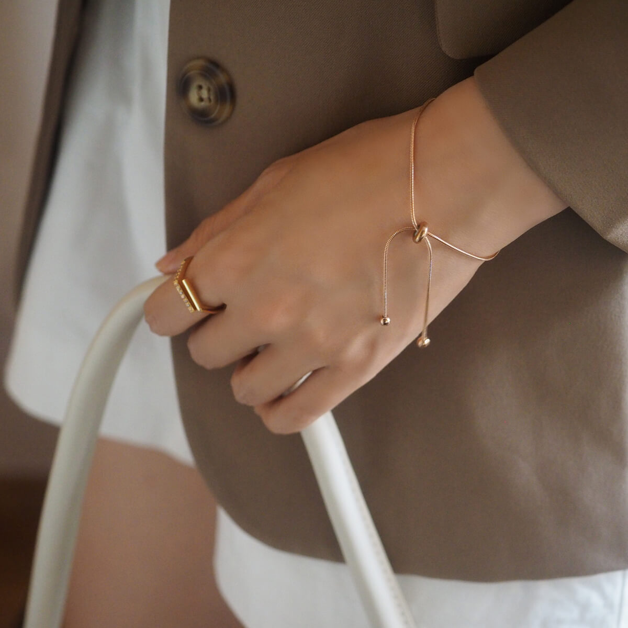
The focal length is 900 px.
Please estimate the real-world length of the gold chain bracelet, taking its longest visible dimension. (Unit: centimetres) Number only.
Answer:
7.9
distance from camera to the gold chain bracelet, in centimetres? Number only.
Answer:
28.5
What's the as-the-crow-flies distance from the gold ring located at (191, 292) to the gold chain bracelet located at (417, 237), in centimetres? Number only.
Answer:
8.0
